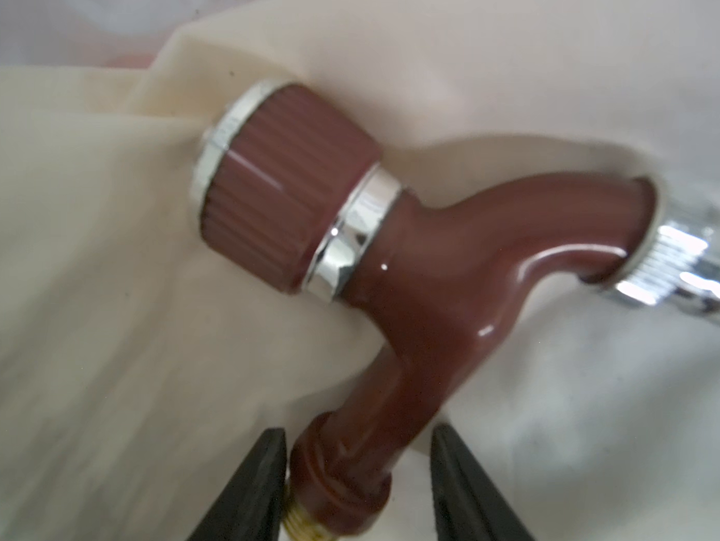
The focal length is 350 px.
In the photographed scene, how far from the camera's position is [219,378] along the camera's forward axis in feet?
0.34

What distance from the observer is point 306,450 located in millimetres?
89

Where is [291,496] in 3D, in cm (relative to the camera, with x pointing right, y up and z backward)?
(-1.7, -5.3, -9.1)

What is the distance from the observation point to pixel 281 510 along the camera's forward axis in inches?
3.71

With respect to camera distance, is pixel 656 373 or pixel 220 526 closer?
pixel 220 526

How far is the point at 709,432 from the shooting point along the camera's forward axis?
0.276 ft

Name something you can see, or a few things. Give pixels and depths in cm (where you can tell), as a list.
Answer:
- cloth (30,269)
- brown tap (405,269): 6.8 cm

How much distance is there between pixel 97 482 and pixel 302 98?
4.65 inches

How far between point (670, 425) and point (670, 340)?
0.02m

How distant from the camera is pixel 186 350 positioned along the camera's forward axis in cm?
10.3

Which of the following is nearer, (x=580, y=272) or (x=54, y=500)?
(x=580, y=272)

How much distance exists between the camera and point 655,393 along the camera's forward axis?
87 mm

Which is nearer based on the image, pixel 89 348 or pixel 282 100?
pixel 282 100

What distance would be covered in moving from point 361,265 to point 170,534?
4.12 inches

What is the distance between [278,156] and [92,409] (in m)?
0.09

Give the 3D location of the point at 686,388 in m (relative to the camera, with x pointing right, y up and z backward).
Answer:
(0.077, -0.026, -0.084)

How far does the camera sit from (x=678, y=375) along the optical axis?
8.4cm

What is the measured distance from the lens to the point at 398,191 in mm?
68
